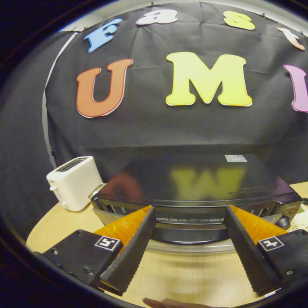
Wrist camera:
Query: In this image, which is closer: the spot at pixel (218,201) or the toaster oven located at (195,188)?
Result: the spot at pixel (218,201)
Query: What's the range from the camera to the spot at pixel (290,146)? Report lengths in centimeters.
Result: 40.6 cm
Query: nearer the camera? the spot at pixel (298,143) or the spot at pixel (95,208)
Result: the spot at pixel (95,208)
